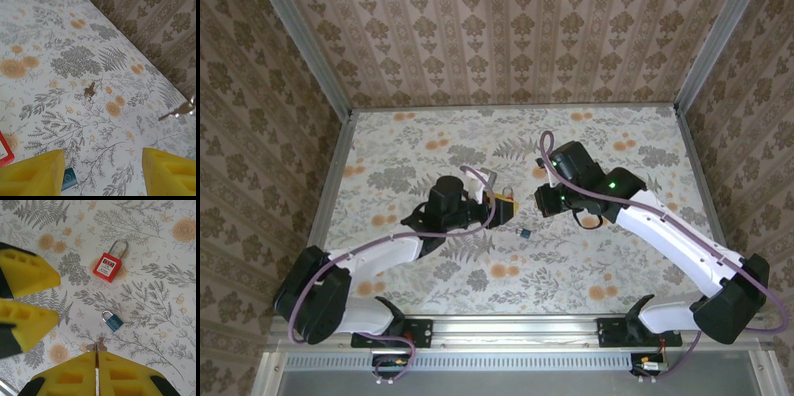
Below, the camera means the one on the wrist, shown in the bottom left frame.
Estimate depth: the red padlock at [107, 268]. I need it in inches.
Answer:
about 11.8 inches
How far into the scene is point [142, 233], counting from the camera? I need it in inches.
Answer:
about 12.3 inches
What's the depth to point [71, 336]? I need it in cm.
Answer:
about 31.9 centimeters
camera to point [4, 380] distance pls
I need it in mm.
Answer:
about 342 millimeters
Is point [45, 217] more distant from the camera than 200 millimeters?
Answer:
yes
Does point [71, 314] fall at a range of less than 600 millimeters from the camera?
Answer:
yes
